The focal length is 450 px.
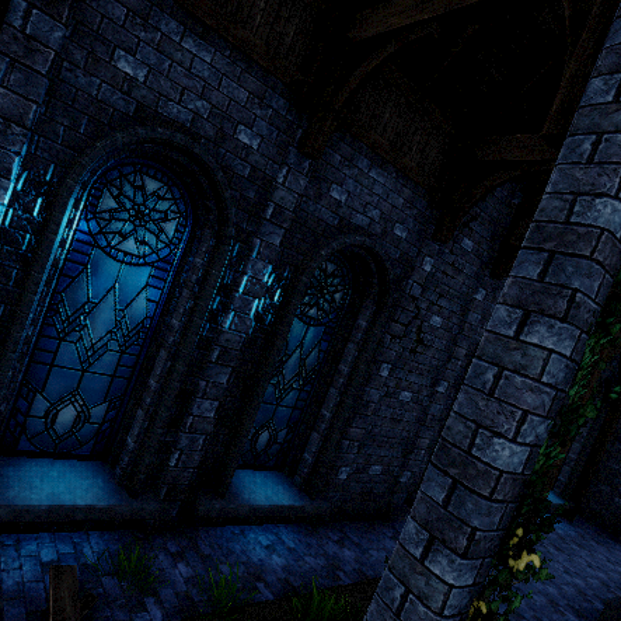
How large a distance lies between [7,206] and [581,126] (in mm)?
4691

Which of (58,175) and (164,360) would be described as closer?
(58,175)

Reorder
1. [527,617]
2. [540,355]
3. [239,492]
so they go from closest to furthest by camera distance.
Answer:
[540,355] → [239,492] → [527,617]

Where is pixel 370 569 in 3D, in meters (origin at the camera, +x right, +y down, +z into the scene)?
(0.93, 4.09, 7.06)

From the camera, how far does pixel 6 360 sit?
411 centimetres

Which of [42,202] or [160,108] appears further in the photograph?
[160,108]

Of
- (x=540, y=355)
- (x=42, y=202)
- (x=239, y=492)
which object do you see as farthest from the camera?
(x=239, y=492)

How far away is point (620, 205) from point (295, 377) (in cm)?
520

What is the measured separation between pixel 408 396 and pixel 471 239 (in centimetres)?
312

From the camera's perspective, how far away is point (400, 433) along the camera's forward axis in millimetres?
8626

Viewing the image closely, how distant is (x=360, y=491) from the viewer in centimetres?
837

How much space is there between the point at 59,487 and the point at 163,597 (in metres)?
1.68

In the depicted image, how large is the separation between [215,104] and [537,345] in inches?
162

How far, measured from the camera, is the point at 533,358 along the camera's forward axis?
2823mm

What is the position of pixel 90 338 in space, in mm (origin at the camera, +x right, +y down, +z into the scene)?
(-2604, 334, 5168)

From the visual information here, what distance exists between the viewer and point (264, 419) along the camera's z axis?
7062 mm

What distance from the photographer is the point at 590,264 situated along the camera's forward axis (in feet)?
9.13

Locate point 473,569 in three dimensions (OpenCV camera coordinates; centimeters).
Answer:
(103, 165, 289)

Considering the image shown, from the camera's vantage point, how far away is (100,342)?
525cm

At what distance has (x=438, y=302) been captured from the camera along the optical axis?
8.27m

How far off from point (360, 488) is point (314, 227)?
5.01m

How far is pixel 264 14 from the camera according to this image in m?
5.01

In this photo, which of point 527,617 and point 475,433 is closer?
point 475,433
